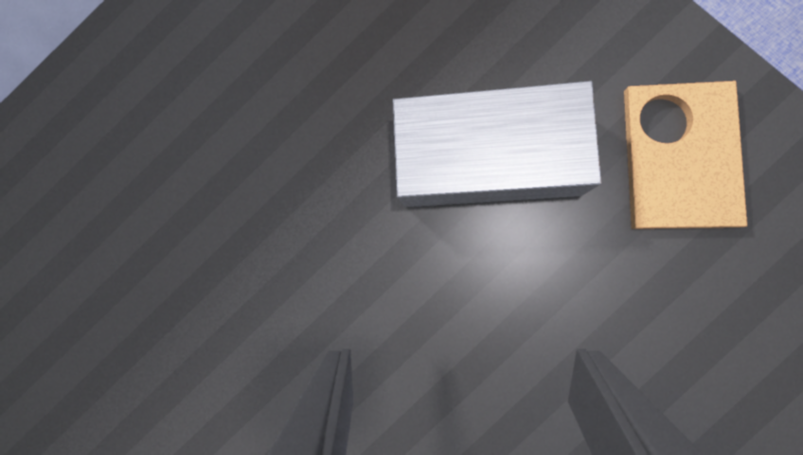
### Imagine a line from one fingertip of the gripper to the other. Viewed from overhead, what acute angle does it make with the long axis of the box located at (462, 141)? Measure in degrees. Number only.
2

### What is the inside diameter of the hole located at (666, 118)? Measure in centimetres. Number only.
3.4

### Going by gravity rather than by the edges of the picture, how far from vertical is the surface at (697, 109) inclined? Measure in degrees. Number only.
89

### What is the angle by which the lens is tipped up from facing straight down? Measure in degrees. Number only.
9

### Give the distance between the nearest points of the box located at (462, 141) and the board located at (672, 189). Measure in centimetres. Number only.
3.1

